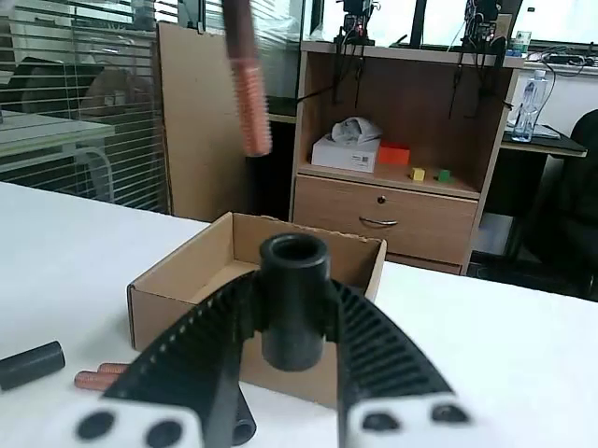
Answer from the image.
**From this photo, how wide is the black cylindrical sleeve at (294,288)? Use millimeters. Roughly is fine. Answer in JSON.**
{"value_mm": 18}

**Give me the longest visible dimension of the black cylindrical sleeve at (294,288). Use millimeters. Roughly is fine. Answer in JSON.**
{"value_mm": 43}

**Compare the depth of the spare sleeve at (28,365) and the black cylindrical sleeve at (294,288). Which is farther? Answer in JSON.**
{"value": "spare sleeve"}

